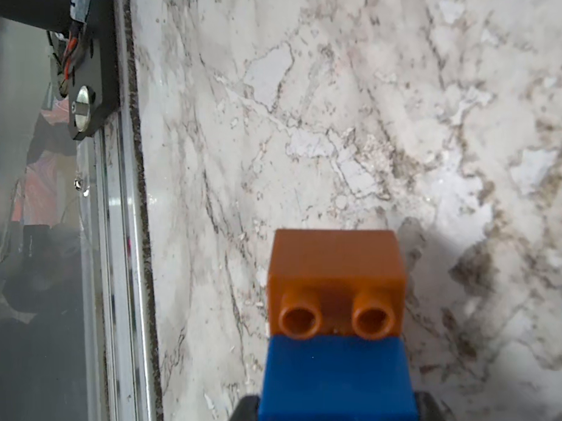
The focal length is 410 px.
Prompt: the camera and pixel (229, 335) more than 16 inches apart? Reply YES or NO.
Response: NO

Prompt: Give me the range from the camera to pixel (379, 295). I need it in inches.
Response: approx. 3.5 inches

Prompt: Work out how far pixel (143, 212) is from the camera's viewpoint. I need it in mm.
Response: approx. 257 millimeters

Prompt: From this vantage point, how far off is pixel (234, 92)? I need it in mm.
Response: approx. 184 millimeters

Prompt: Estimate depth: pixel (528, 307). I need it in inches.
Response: approx. 3.5 inches

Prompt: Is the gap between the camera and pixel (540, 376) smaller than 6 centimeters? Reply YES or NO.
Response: NO

